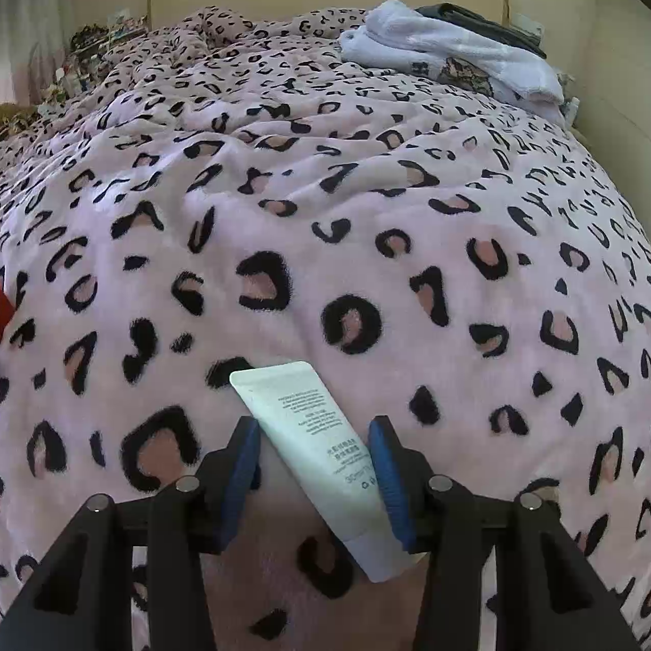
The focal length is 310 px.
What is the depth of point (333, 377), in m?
0.130
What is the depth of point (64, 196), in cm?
20.9
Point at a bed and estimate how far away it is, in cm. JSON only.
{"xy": [370, 203], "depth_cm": 18.6}
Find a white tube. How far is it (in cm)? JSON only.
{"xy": [314, 443], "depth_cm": 10.2}
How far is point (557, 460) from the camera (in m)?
0.105
